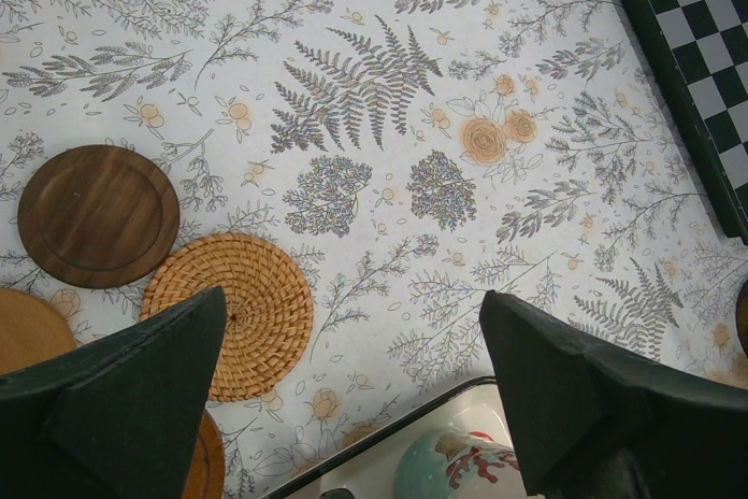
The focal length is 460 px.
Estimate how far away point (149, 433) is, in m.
0.096
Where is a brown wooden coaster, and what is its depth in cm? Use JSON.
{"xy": [98, 211], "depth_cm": 28.3}
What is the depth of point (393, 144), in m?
0.354
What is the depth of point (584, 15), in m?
0.432
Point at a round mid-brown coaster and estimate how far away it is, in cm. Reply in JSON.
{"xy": [233, 261], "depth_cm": 30.2}
